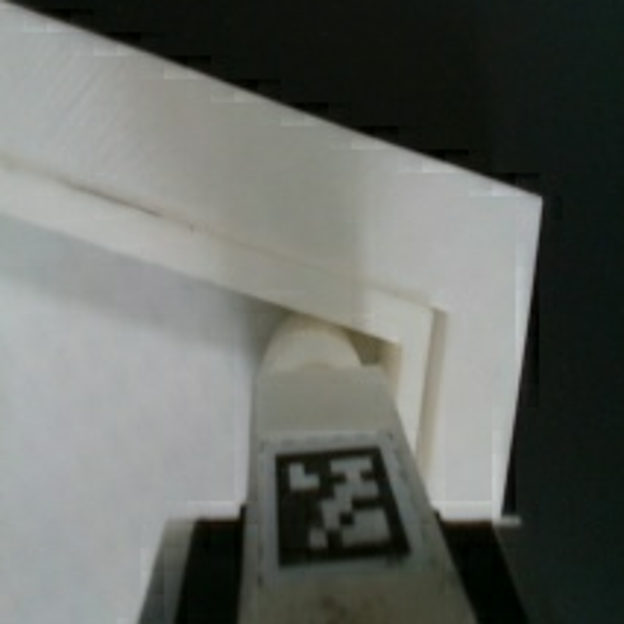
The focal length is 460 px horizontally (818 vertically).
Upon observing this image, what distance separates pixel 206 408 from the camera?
14.1cm

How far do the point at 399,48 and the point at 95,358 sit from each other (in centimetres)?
10.4

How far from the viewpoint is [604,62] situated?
0.138m

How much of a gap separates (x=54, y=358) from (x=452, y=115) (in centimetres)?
12.6

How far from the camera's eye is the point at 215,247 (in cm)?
11.1

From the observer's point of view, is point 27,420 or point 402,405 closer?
point 402,405

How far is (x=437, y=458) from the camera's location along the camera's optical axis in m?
0.118

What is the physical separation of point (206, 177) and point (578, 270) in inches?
4.44

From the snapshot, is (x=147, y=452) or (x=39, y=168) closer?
(x=39, y=168)

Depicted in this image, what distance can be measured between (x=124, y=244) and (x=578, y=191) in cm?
13.0

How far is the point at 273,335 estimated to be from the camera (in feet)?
0.435

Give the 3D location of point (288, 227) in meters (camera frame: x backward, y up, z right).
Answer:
(-0.111, 0.012, -0.006)

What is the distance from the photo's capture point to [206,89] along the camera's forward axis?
0.107m

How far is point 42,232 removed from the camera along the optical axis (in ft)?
0.442

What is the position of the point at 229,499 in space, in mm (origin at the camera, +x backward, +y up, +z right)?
(-144, -33, -26)

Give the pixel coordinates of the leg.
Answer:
[335,490]

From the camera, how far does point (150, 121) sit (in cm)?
10.8
